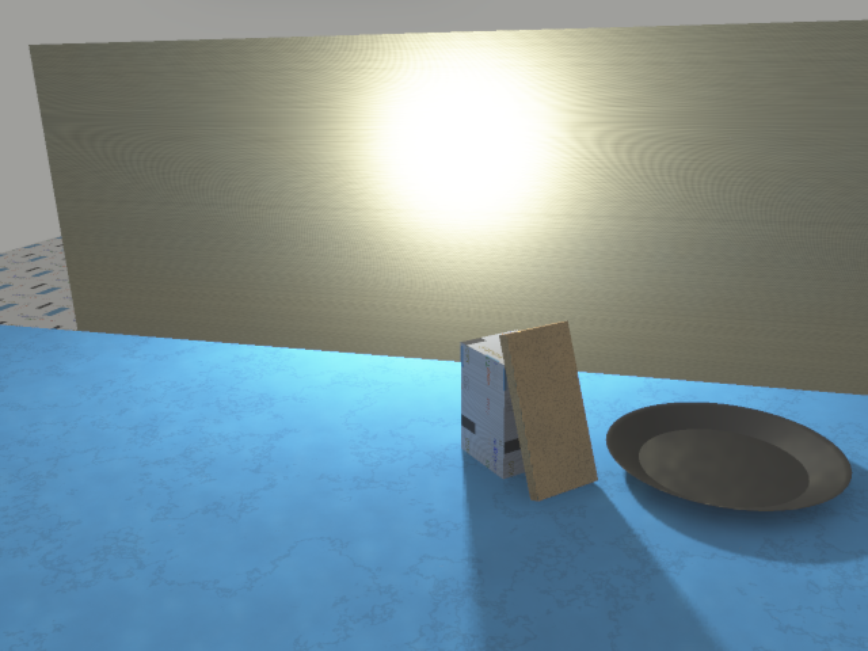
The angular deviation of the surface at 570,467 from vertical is 20°.
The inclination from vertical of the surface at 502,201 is 0°.
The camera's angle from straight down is 72°.
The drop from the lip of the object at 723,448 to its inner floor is 1.9 cm.
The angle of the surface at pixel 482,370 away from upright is 0°.
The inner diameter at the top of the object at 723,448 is 24.7 cm.
